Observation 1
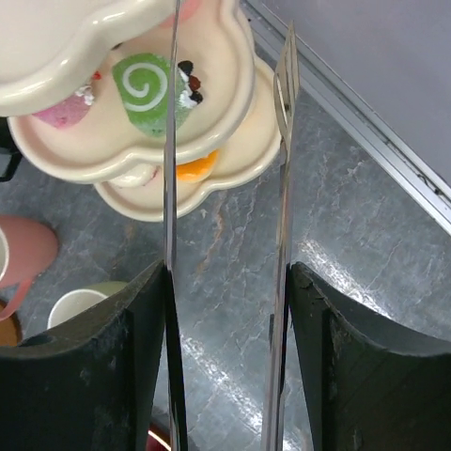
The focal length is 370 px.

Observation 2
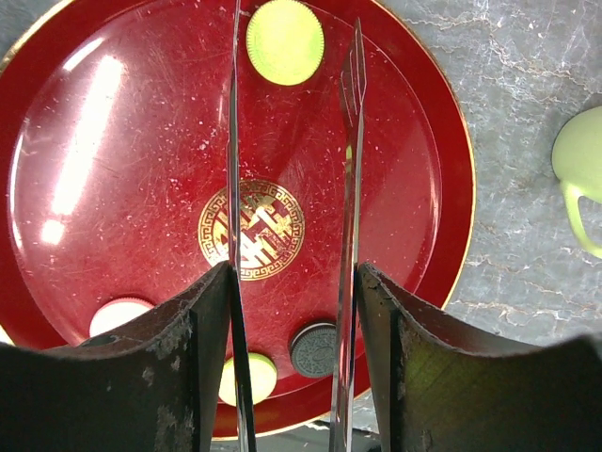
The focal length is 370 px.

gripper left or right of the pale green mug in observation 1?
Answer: right
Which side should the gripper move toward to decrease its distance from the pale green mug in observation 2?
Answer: right
